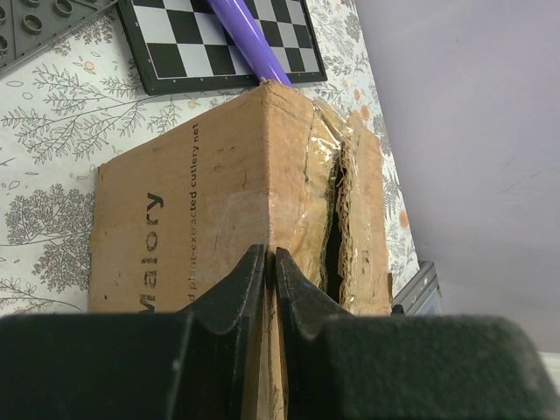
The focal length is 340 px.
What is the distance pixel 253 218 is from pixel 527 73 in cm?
66.1

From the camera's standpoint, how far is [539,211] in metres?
0.624

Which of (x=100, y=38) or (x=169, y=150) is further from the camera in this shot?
(x=100, y=38)

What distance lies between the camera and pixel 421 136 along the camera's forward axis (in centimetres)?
72.2

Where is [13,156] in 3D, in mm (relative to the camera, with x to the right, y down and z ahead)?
(-202, -44, 263)

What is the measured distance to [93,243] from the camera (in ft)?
0.947

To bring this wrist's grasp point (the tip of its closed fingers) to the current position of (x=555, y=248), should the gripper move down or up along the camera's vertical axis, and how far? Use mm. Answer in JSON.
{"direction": "down", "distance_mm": 46}

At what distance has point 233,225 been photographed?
6.33 inches

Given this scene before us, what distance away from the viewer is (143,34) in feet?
1.081

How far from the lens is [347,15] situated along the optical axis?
65.8cm

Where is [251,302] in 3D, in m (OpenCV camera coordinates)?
(-0.006, 0.023, 0.090)

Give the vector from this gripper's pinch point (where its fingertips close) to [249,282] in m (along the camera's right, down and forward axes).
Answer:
(-0.006, 0.002, -0.048)

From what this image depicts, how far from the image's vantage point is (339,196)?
7.43 inches

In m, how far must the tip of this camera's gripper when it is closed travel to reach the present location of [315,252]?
0.032

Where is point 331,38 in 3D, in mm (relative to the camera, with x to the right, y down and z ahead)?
(103, -312, 607)

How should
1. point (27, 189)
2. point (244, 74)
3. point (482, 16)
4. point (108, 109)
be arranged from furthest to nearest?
1. point (482, 16)
2. point (244, 74)
3. point (108, 109)
4. point (27, 189)

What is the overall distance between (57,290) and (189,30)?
28.8 cm

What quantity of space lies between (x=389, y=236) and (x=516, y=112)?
313 millimetres

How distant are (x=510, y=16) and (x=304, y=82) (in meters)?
0.386

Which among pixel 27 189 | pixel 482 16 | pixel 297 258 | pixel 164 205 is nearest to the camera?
pixel 297 258

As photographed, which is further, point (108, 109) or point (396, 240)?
point (396, 240)

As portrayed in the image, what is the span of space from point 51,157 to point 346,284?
257 mm

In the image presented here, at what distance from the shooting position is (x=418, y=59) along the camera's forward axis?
2.238ft

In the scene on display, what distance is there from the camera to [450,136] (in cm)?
68.5

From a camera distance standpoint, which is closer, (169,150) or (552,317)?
(169,150)

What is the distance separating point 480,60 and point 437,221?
327 mm

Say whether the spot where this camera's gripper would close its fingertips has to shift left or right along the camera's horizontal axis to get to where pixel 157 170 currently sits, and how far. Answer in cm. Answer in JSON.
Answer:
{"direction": "left", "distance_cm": 7.2}
